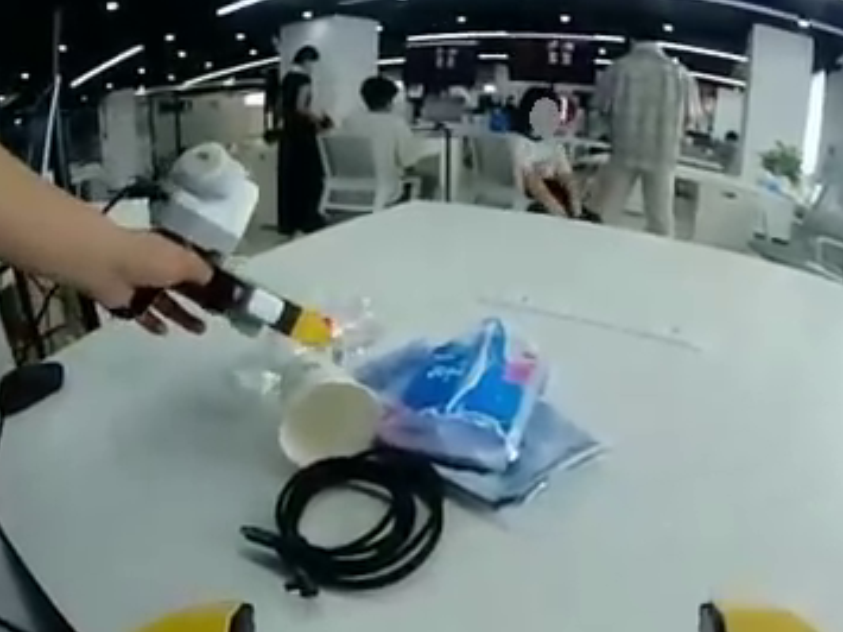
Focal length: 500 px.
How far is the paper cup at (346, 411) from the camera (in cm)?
36.4
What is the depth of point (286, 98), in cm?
305.6
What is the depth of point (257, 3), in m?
4.074
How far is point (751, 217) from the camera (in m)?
2.631
